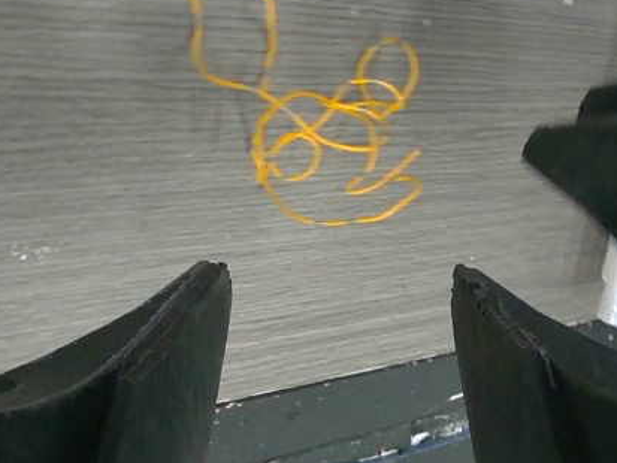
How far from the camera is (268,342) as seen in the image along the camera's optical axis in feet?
0.886

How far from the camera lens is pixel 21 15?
184 millimetres

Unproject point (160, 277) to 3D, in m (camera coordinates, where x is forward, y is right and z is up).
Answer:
(0.236, -0.058, -0.018)

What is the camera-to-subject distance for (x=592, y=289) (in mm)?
356

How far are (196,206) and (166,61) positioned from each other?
0.056 meters

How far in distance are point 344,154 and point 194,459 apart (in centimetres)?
15.3

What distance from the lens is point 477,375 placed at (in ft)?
0.401

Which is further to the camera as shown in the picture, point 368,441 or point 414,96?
point 368,441

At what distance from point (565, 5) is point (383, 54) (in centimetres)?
10.1

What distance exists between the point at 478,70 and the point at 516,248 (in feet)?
0.345

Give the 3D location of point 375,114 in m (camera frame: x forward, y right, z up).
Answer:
(0.246, 0.029, 0.050)

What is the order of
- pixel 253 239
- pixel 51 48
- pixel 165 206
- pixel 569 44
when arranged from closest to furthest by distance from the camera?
pixel 51 48 → pixel 165 206 → pixel 253 239 → pixel 569 44

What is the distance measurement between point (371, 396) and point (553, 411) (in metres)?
0.240

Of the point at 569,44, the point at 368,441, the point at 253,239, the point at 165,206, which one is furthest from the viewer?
the point at 368,441

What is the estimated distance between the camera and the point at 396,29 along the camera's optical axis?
0.771 ft

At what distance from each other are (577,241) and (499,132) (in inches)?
3.96

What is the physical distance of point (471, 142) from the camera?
27.3 cm

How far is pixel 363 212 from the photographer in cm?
26.4

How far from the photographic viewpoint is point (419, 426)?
33.6 cm

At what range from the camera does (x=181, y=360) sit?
0.111m

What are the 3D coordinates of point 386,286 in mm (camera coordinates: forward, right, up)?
(286, 38, -26)

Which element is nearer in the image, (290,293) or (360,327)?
(290,293)
